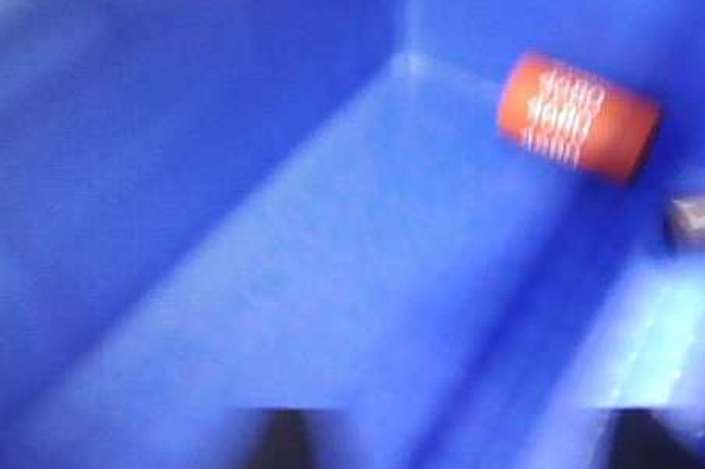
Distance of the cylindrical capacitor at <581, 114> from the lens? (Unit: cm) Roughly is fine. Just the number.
42
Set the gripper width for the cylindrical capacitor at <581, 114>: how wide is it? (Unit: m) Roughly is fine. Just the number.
0.05
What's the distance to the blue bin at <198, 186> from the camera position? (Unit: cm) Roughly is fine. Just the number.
33
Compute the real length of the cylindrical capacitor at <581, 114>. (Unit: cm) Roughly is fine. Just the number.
8
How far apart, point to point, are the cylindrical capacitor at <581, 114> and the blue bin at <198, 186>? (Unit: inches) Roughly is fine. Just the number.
8
